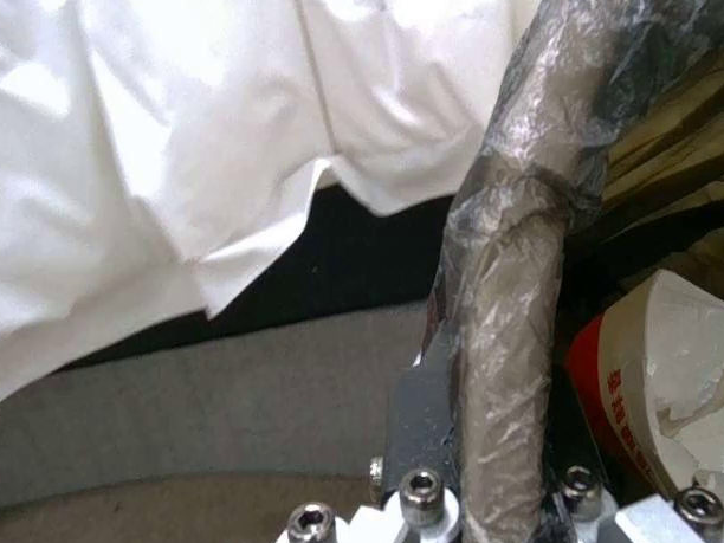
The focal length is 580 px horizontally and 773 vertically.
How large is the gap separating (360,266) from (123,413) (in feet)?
0.99

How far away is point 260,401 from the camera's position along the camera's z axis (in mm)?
618

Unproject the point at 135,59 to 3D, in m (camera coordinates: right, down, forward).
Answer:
(-0.129, -0.091, 0.351)

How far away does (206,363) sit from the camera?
1.975ft

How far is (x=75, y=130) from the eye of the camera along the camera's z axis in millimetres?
391

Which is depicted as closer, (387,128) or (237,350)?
(387,128)

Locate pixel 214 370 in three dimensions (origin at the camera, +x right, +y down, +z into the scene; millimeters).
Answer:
(-148, 77, 606)

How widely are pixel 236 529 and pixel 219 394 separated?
4.29 inches

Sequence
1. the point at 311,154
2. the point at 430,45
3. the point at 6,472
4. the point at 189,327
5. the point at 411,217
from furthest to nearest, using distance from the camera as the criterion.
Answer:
1. the point at 6,472
2. the point at 189,327
3. the point at 411,217
4. the point at 311,154
5. the point at 430,45

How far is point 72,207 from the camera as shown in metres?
0.41

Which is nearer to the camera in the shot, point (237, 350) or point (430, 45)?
point (430, 45)

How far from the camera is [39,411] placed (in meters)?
0.66

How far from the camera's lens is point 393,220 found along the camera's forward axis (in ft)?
1.66

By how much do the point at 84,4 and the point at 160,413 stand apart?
0.37m

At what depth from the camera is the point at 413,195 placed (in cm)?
42.0

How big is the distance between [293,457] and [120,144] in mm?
359

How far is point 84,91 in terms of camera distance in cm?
38.1

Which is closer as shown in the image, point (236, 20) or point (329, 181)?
point (236, 20)

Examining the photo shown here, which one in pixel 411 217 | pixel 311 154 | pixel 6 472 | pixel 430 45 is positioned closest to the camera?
pixel 430 45

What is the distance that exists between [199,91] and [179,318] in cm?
26.6

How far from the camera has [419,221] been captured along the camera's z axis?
1.652 ft

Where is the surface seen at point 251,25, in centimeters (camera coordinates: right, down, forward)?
(-6.4, -10.8, 35.2)

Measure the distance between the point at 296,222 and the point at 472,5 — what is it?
15.2 cm
